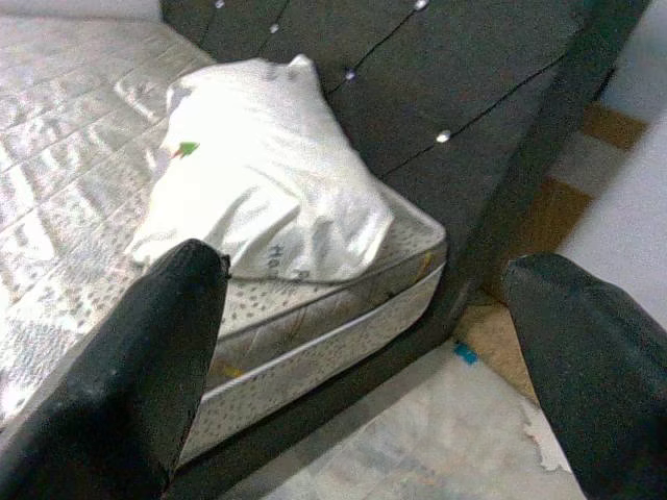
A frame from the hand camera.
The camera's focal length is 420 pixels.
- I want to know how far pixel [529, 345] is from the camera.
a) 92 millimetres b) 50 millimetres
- a) 92 millimetres
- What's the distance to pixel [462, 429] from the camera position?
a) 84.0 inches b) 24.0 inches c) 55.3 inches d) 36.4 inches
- d) 36.4 inches
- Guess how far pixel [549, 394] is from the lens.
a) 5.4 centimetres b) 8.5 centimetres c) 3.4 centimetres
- b) 8.5 centimetres
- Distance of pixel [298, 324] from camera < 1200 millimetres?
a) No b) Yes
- b) Yes
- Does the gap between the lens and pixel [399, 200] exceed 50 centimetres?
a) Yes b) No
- a) Yes
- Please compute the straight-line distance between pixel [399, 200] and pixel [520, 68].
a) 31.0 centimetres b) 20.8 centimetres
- a) 31.0 centimetres
